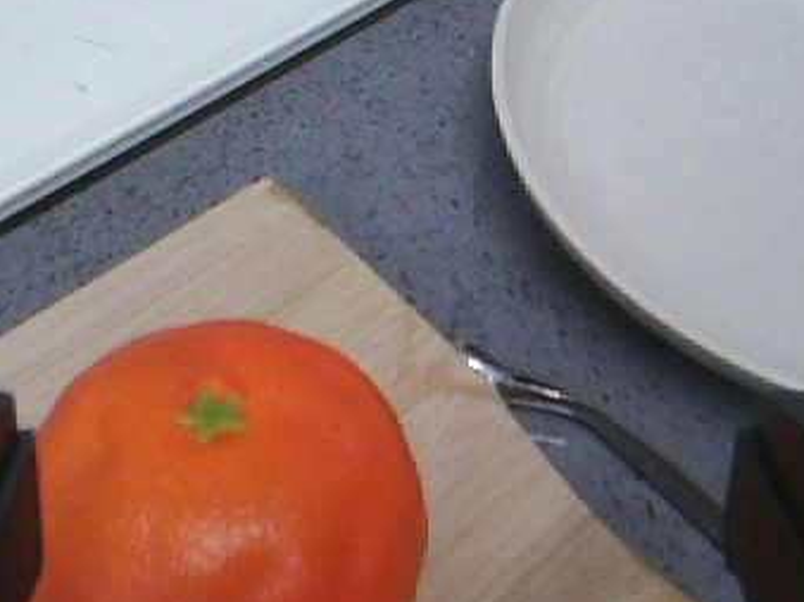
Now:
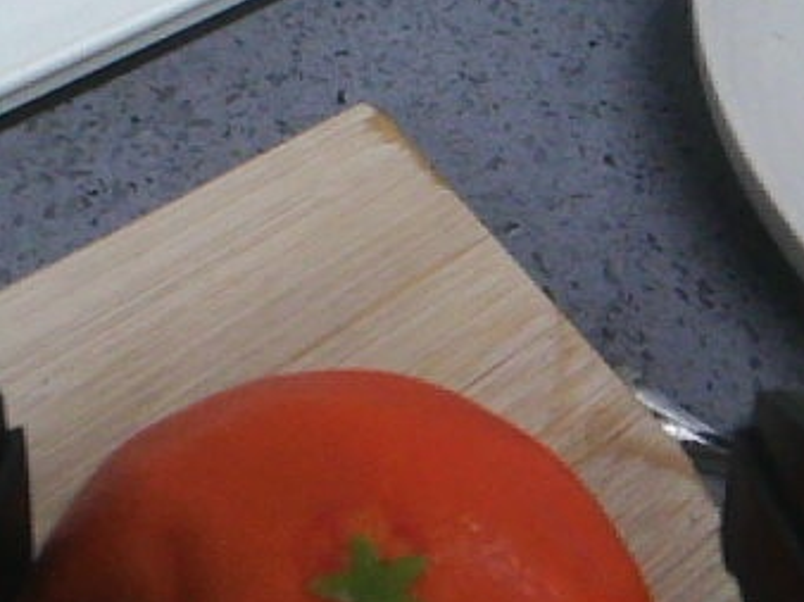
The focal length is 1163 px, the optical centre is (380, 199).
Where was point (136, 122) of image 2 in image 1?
[110, 212]
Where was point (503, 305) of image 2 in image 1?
[365, 302]
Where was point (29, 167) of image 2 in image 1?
[36, 251]
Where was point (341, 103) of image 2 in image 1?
[254, 181]
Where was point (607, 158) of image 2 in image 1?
[453, 202]
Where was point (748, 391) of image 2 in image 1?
[556, 352]
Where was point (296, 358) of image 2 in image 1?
hidden
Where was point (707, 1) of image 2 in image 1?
[502, 81]
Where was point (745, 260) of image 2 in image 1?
[555, 262]
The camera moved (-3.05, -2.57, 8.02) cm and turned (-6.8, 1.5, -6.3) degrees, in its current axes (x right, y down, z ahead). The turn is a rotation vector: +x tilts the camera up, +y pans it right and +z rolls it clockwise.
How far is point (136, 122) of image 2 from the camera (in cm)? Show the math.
Same point in image 1: (110, 212)
Lens distortion: small
With the camera's turn undone = (110, 212) rotated by (6.8, -1.5, 6.3) degrees = (83, 41)
Shift in y = 41 - 122 = -81 px
Pixels from centre = 41 - 199 = -158 px
Depth = (focal length * move down - pixels from centre * move ahead) / shift = (1163 * (-2.57) - (-158) * 8.02) / (-81) = (-2988.91 - (-1267.16)) / (-81) = -1721.75 / (-81) = 21.3 cm
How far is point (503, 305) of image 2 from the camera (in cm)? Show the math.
Same point in image 1: (365, 302)
Lens distortion: small
With the camera's turn undone = (365, 302) rotated by (6.8, -1.5, 6.3) degrees = (331, 160)
Shift in x = 331 - 503 = -172 px
Pixels from centre = 331 - 380 = -49 px
Depth = (focal length * move right - pixels from centre * move ahead) / shift = (1163 * (-3.05) - (-49) * 8.02) / (-172) = (-3547.15 - (-392.98)) / (-172) = -3154.17 / (-172) = 18.3 cm
